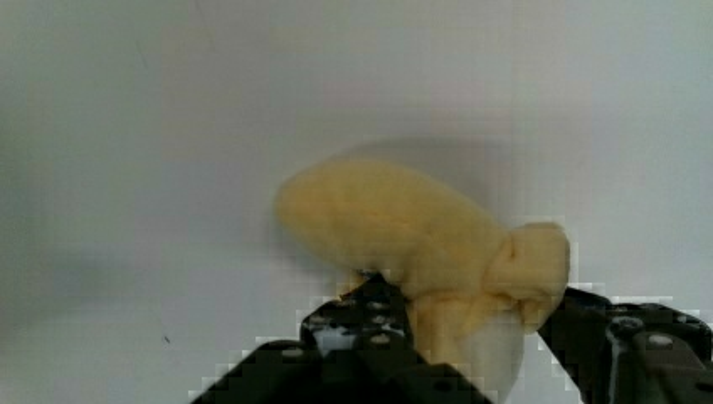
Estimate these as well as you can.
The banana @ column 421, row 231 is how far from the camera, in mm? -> The z-distance from the camera to the banana @ column 421, row 231 is 159 mm.
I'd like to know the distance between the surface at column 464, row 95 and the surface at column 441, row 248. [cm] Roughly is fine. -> The straight-line distance between the surface at column 464, row 95 and the surface at column 441, row 248 is 5 cm.
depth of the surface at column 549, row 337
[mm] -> From where the picture was taken, the surface at column 549, row 337 is about 161 mm away.
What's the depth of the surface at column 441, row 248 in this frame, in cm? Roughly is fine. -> The distance from the camera to the surface at column 441, row 248 is 16 cm.
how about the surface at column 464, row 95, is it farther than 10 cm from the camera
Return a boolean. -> True
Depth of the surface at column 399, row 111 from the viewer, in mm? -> Relative to the camera, the surface at column 399, row 111 sits at a depth of 177 mm.
